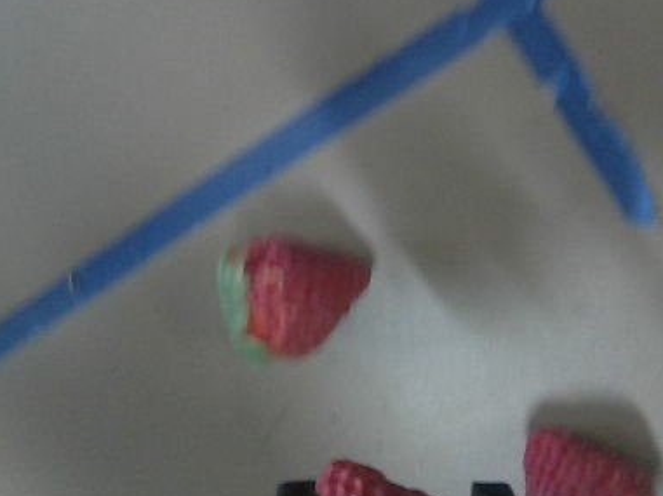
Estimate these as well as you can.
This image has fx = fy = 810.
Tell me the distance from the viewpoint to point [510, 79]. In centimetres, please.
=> ~18.5 cm
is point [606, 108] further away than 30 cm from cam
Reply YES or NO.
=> NO
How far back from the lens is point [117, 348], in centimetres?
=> ~22.8 cm
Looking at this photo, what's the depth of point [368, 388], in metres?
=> ~0.216 m
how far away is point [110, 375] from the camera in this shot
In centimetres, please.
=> ~23.1 cm
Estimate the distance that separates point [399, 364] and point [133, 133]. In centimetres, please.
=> ~9.1 cm
